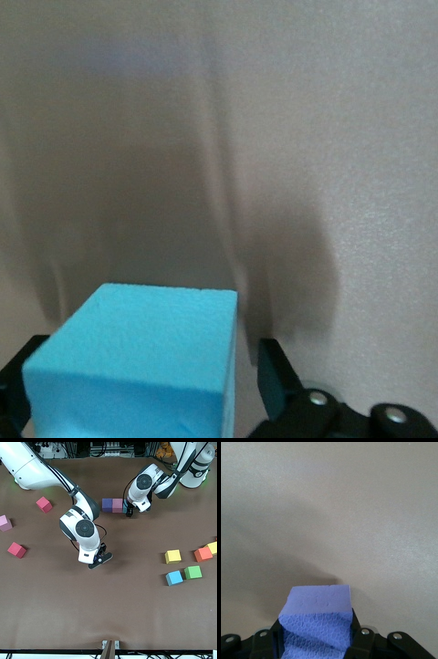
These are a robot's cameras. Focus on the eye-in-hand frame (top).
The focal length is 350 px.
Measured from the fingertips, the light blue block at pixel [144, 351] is 63mm away.
